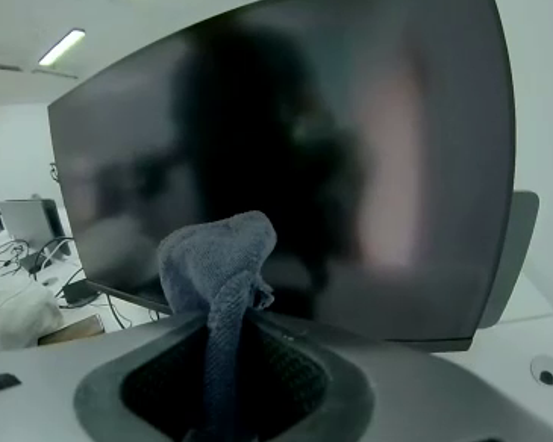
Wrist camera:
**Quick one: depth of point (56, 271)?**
roughly 575 millimeters

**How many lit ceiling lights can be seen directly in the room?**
There is one lit ceiling light.

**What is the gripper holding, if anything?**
A blue-grey cloth

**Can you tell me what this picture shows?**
A gripper holds a bunched blue-grey cloth in front of a large dark monitor on a white desk, with cables and other items off to the left.

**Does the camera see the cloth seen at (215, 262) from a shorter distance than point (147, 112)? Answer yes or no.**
yes

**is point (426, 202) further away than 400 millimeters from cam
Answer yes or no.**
no

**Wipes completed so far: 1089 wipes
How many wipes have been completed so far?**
1089 wipes

